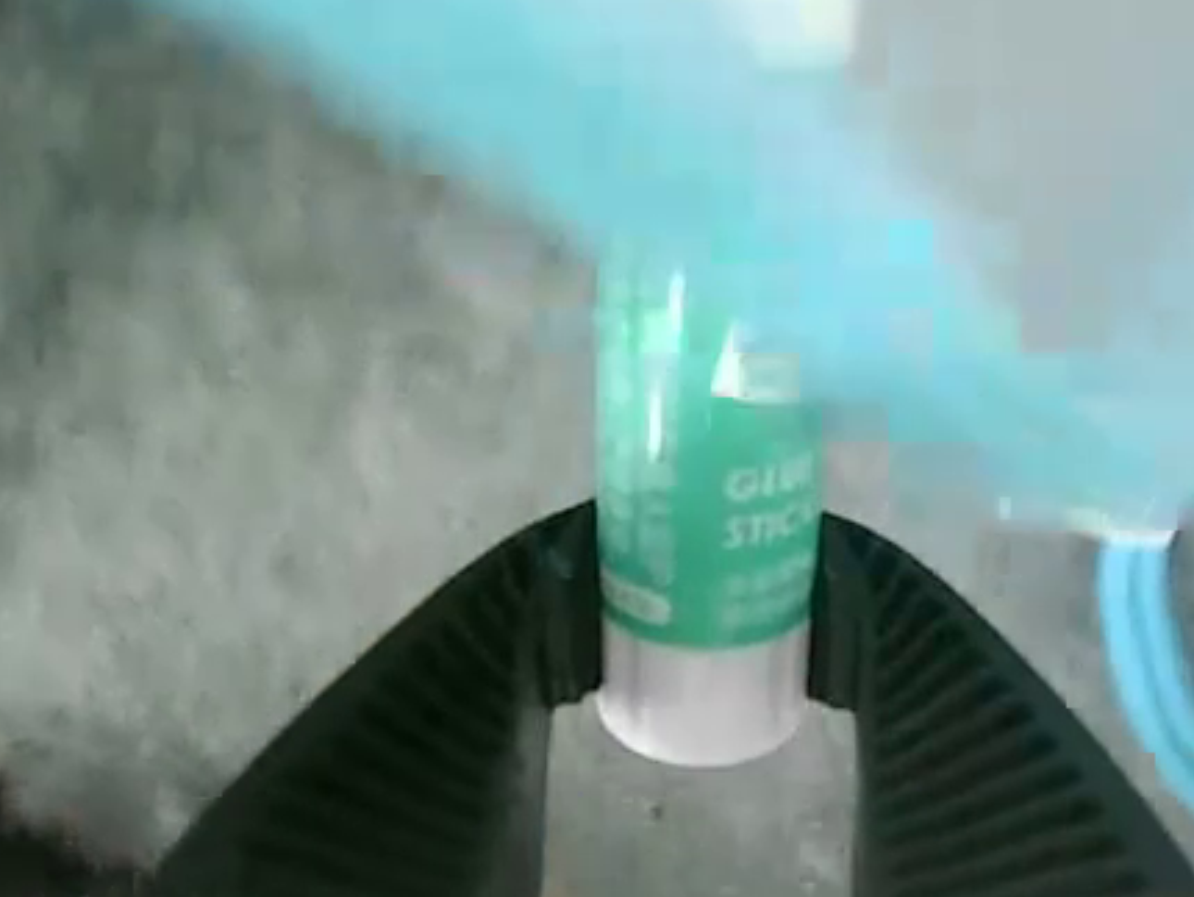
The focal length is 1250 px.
Tell me the width of the glue stick in the real world.
It's about 2.1 cm across.

